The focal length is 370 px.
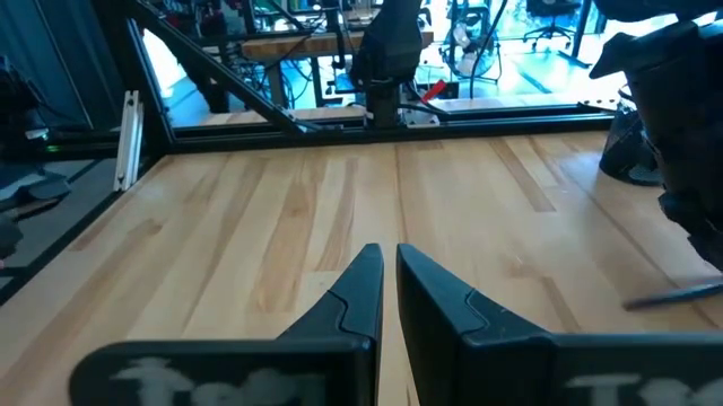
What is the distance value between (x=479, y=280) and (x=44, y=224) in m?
0.511

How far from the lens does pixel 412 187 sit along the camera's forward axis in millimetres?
461

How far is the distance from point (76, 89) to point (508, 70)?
3710 millimetres

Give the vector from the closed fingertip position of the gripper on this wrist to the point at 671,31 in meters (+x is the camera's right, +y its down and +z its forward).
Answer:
(0.181, -0.122, 0.114)

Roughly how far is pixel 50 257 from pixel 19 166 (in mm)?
344

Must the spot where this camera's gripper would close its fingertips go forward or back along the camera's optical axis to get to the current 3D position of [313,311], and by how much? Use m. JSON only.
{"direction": "back", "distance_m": 0.043}

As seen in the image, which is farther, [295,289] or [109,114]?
[109,114]

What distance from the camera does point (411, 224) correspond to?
39.7cm

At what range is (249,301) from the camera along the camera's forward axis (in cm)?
32.1

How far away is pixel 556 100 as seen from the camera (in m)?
0.631

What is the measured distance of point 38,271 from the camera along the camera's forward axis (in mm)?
378

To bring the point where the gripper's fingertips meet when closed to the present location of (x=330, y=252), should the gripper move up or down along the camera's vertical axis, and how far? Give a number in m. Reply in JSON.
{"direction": "down", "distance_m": 0.033}

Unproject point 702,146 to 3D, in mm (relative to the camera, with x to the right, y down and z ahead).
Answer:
(221, -35, 235)

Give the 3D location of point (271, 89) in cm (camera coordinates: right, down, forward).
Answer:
(-39.8, -50.7, 168.2)

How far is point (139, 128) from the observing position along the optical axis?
1.799 feet

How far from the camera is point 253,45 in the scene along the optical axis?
1.545m

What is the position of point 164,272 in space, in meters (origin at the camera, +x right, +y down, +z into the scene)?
(-0.192, 0.071, 0.361)

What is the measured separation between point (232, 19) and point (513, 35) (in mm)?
3257

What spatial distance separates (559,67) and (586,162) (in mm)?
3589

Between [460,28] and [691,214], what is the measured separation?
11.964 ft

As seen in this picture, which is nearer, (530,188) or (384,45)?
(530,188)

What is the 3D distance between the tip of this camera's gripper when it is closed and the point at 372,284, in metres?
0.032

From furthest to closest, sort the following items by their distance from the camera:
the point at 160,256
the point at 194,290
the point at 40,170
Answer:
the point at 40,170 > the point at 160,256 > the point at 194,290

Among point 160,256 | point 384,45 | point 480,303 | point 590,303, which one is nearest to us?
point 480,303

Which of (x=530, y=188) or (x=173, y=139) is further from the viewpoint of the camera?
(x=173, y=139)

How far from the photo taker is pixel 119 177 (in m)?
0.518

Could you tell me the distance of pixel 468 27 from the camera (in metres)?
3.447
